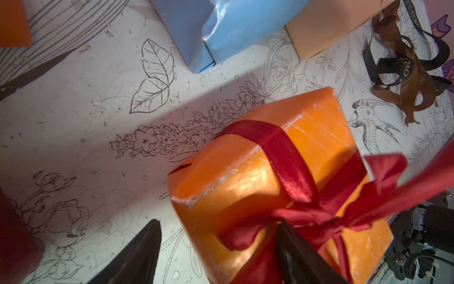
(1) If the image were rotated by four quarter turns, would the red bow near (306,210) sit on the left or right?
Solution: right
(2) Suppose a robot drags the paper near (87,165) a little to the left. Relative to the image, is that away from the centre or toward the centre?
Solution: away from the centre
